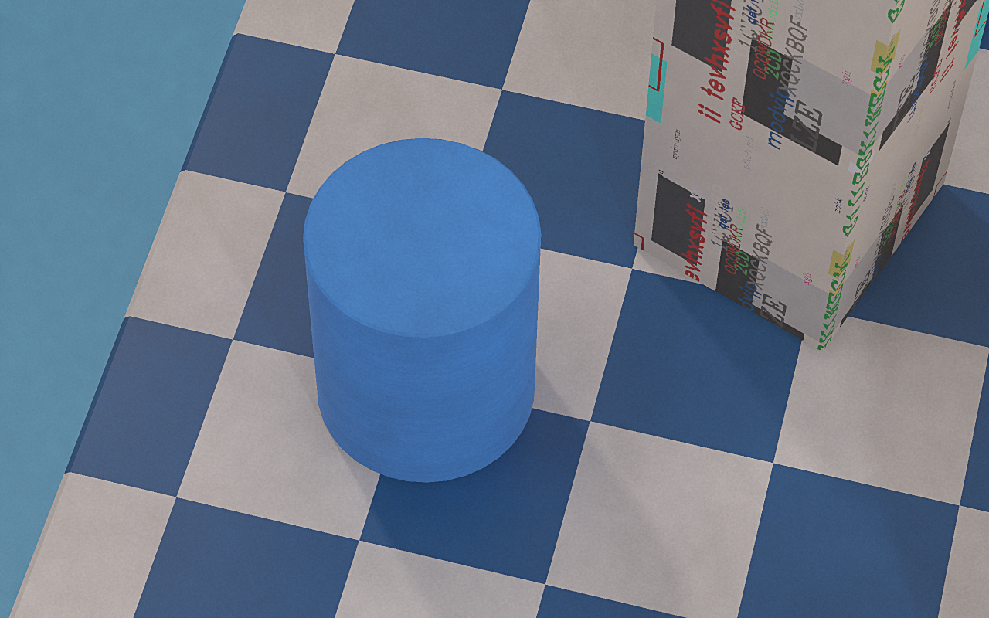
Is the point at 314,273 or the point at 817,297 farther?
the point at 817,297

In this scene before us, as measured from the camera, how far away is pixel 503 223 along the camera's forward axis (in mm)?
729

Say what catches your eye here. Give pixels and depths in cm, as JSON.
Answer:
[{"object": "cylinder", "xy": [423, 307], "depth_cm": 71.5}]

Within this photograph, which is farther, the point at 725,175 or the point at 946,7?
the point at 725,175

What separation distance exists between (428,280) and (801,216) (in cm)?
10.8

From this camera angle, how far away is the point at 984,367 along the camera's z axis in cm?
80.0

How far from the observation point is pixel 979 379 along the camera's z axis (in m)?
0.80

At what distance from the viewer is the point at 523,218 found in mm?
730

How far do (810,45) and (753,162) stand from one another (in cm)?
6.1

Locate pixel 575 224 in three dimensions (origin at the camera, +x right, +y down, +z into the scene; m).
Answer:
(0.024, -0.025, 0.825)

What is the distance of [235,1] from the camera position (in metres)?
1.99

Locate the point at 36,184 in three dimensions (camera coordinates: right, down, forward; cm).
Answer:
(-31.3, -8.5, 190.9)

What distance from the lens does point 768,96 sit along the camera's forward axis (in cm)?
72.3

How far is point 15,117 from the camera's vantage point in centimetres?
193.8

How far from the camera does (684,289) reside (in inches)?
32.01

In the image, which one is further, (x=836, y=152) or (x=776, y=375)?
(x=776, y=375)

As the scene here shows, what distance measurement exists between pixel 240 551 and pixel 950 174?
0.794 feet

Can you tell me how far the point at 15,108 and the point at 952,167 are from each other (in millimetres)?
1206
